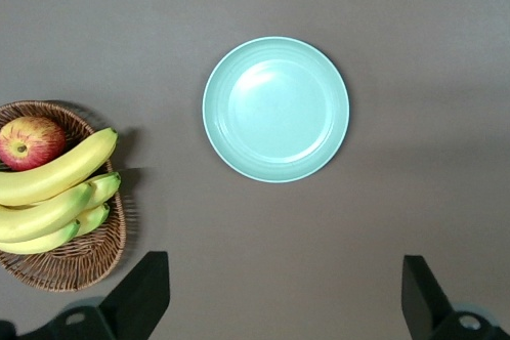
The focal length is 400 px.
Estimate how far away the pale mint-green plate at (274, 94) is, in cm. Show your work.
Physical span ≈ 19.8 cm
Edges: (203, 110), (348, 110)
Span in pixels = 348 - 203 = 145 px
Depth = focal length · physical span / span in pixels = 400 · 19.8 / 145 = 54.6 cm
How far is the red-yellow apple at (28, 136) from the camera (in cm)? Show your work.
Physical span ≈ 6.5 cm
Edges: (23, 117), (37, 166)
Span in pixels = √((37 - 23)² + (166 - 117)²) = 51 px
Depth = focal length · physical span / span in pixels = 400 · 6.5 / 51 = 51.0 cm
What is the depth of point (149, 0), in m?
0.541
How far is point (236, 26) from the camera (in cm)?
54.5
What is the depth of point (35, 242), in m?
0.501
